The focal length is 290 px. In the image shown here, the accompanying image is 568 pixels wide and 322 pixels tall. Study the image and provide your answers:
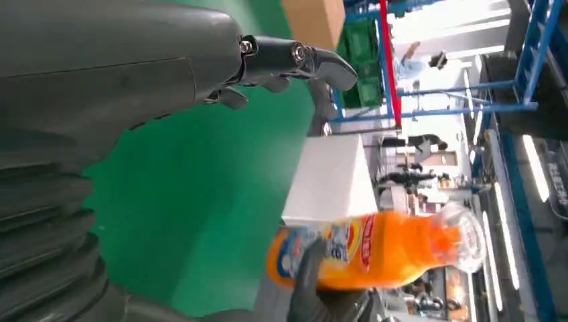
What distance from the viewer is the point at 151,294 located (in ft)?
1.231

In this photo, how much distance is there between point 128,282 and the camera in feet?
1.138

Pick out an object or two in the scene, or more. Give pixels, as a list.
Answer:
- bottle [382,249]
